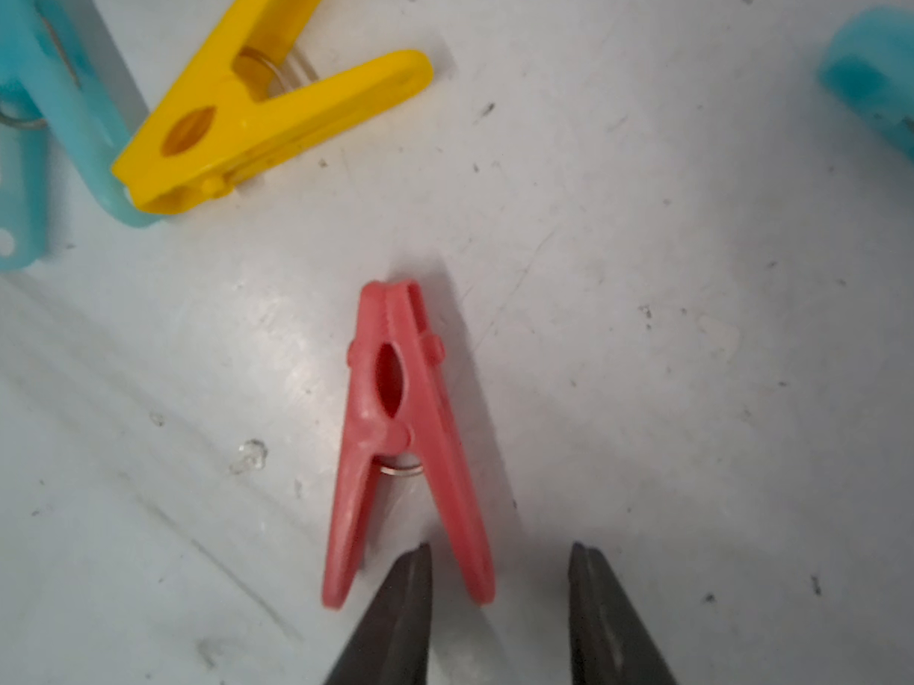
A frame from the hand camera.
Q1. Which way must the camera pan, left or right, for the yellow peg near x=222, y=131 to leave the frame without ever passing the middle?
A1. right

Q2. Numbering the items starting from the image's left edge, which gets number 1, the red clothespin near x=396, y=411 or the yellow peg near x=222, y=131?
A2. the yellow peg

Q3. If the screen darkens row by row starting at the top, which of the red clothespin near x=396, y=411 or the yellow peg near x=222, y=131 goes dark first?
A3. the yellow peg

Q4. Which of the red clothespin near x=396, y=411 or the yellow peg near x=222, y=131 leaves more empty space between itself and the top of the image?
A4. the red clothespin

